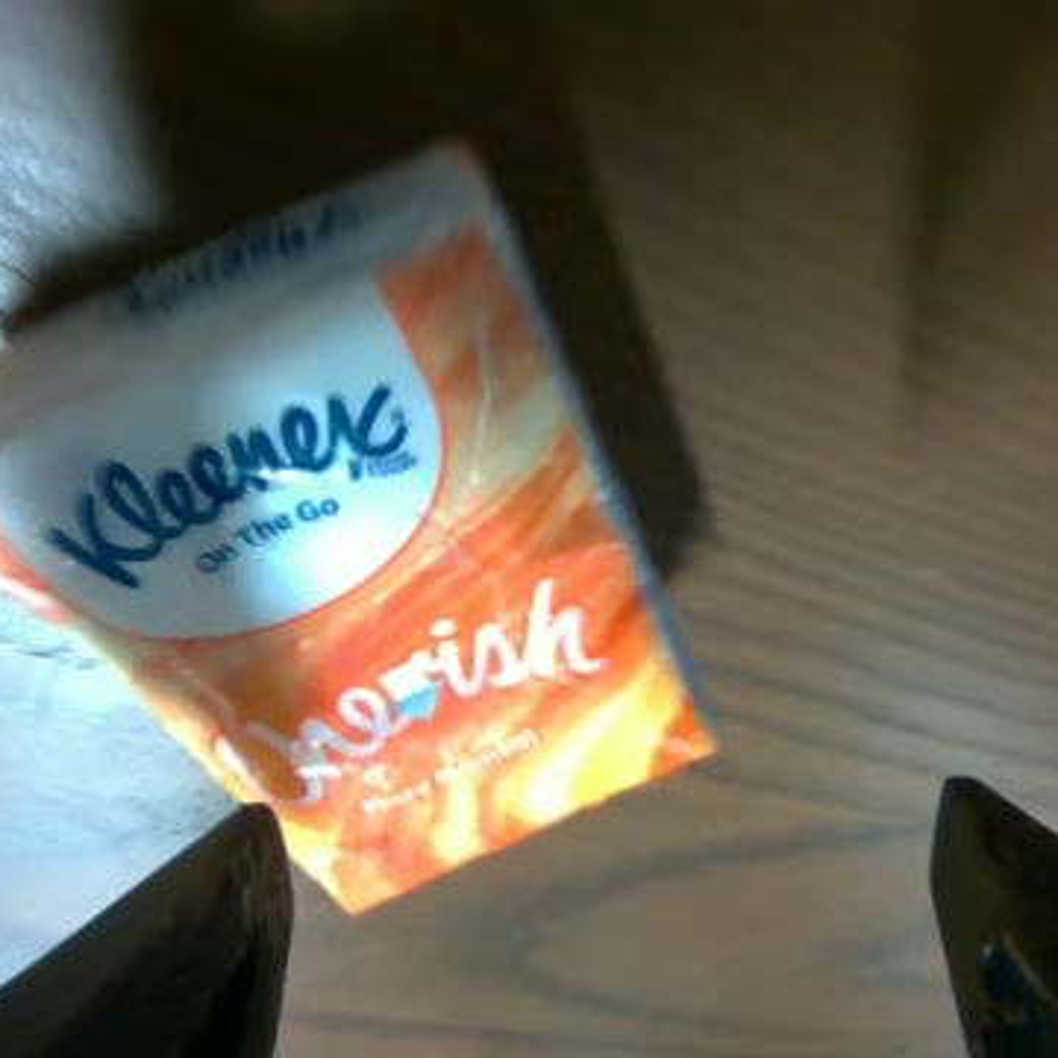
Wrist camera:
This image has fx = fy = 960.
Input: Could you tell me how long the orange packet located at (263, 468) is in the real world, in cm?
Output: About 7.5cm
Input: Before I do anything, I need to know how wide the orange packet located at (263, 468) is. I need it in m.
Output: About 0.049m
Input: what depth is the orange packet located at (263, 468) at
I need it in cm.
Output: About 8.2cm
